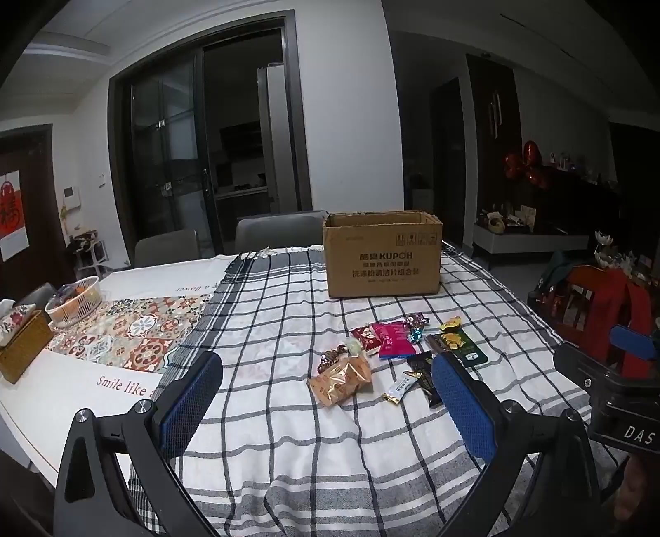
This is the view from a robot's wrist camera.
Please compute the straight-line distance between the puffed tan bag at <343, 377> and pixel <222, 190>.
[A] 398 centimetres
[B] 201 centimetres
Answer:
[A]
Compute the depth of the puffed tan bag at <343, 377> in camera coordinates.
[A] 8 centimetres
[B] 12 centimetres
[C] 29 centimetres
[D] 19 centimetres
Answer:
[C]
Is it the case that pixel <405, 232> is closer to the camera than pixel <412, 103>?
[A] No
[B] Yes
Answer:
[B]
